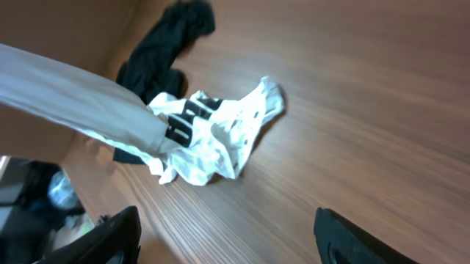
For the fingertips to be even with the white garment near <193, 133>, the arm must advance 15.3 inches.
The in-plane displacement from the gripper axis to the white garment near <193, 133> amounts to 3.4 inches to the left and 5.7 inches down.
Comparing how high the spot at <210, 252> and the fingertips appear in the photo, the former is lower.
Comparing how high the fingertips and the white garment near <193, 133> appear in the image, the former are lower.
